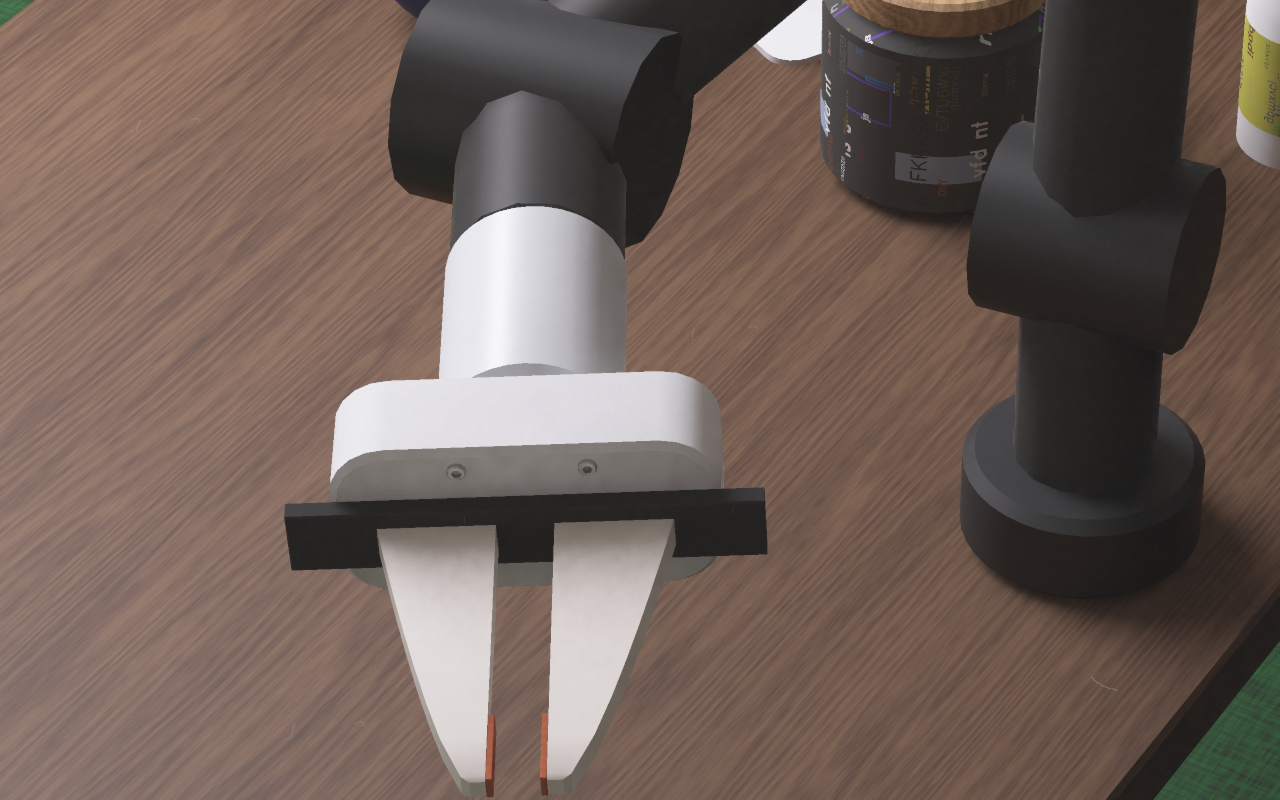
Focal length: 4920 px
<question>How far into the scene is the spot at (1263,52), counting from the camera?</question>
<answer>approximately 1.83 meters</answer>
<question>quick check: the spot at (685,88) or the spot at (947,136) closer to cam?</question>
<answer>the spot at (685,88)</answer>
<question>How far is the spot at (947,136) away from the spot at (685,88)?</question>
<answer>approximately 0.41 meters</answer>
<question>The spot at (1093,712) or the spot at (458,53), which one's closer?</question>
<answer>the spot at (458,53)</answer>
